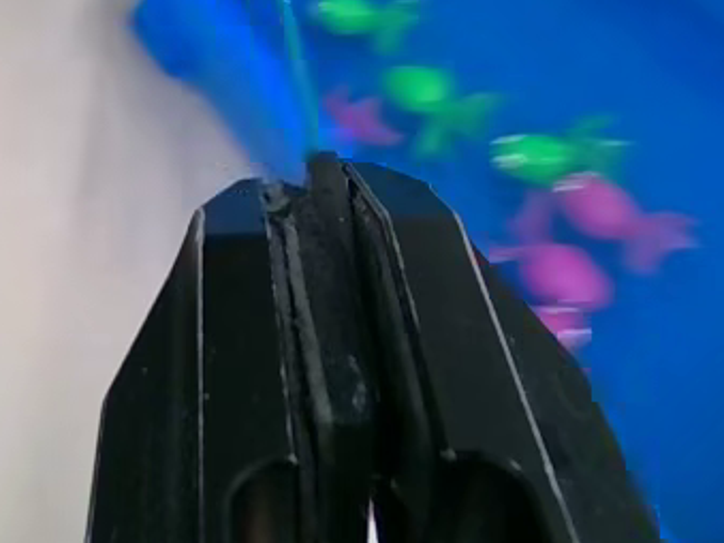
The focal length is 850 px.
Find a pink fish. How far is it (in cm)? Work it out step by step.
Pixel: (599, 206)
Edge pixels: (553, 193), (675, 250)
Span in pixels = sqrt((675 - 553)^2 + (250 - 193)^2) = 135 px
Actual span ≈ 3.8 cm
Depth = focal length * actual span / span in pixels = 850 * 3.8 / 135 = 23.9 cm
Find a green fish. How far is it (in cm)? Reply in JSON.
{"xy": [417, 88], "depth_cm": 28.8}
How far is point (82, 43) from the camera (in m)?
0.353
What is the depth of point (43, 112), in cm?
33.3
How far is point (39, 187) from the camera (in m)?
0.310
